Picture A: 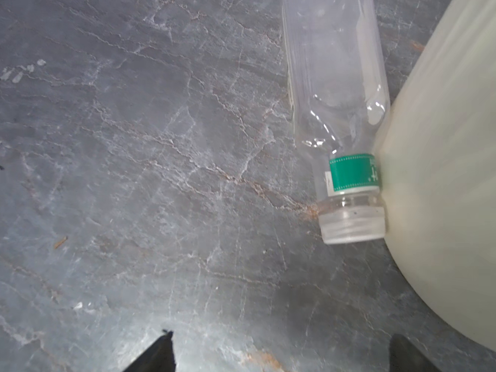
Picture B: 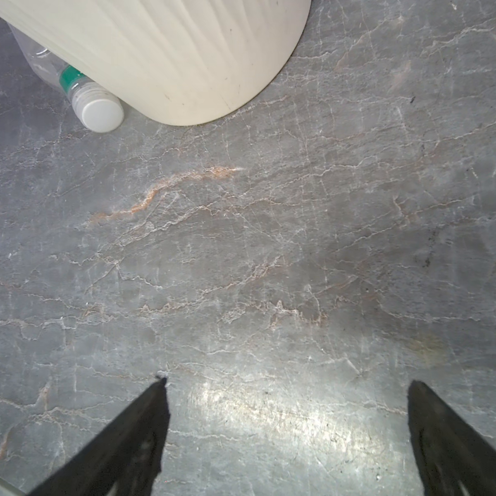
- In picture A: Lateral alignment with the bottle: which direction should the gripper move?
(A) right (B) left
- (A)
